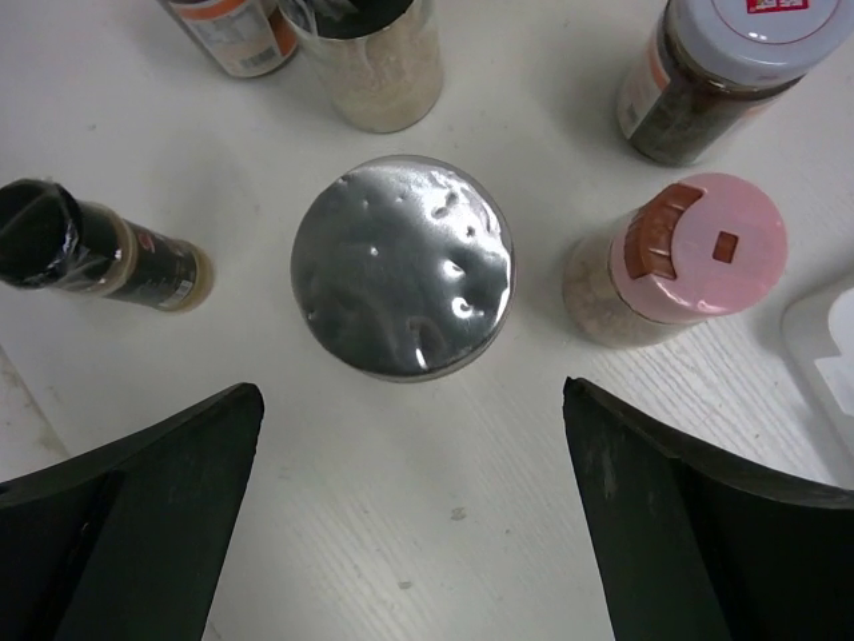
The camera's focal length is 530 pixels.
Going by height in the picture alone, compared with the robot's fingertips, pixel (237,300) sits higher.
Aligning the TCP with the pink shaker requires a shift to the right.
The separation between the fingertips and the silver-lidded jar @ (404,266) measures 0.039 m.
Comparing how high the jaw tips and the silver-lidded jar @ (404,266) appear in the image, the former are lower.
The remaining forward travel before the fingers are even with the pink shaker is 0.043 m.
